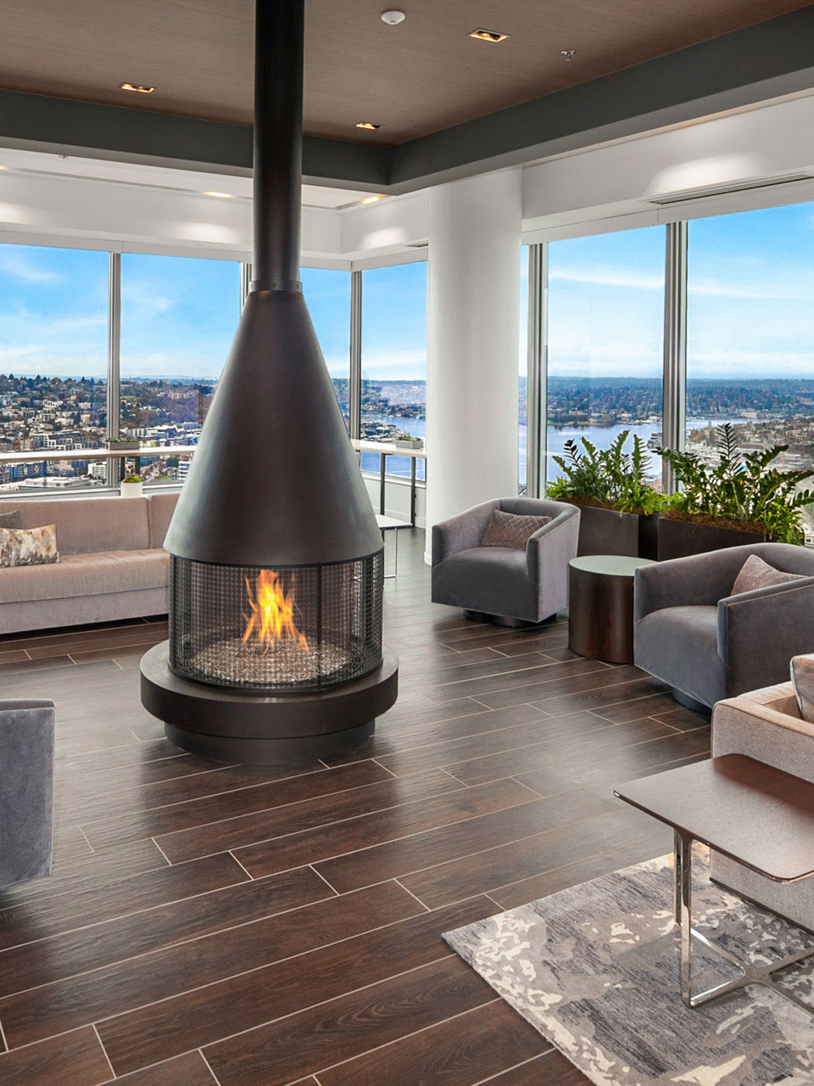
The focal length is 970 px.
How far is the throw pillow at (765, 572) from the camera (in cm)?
459.0
